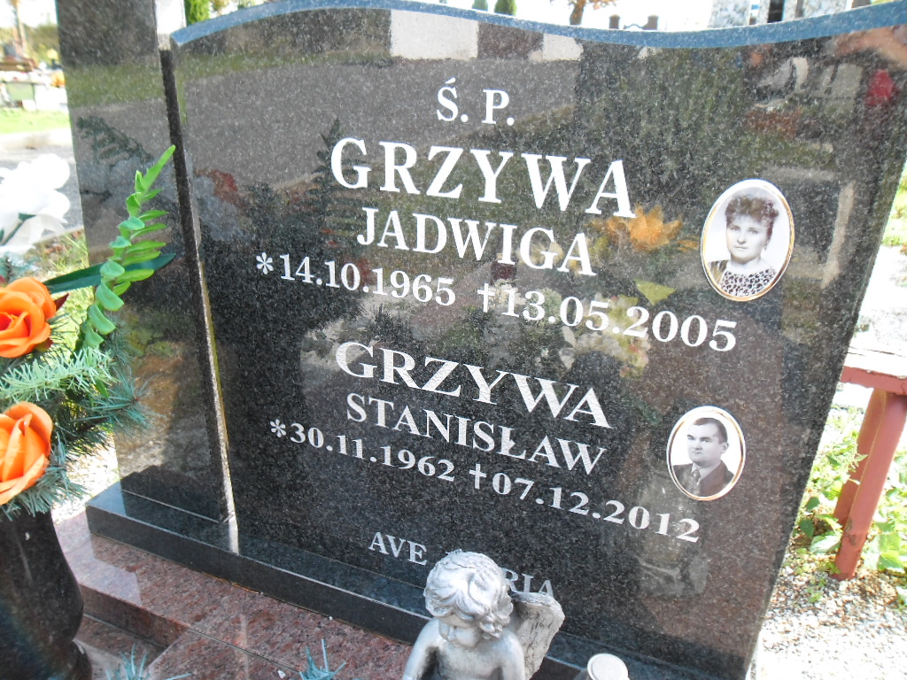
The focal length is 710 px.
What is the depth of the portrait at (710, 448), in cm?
79.8
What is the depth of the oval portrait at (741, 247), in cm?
69.9
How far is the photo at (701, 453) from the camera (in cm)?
79.8
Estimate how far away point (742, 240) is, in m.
0.693
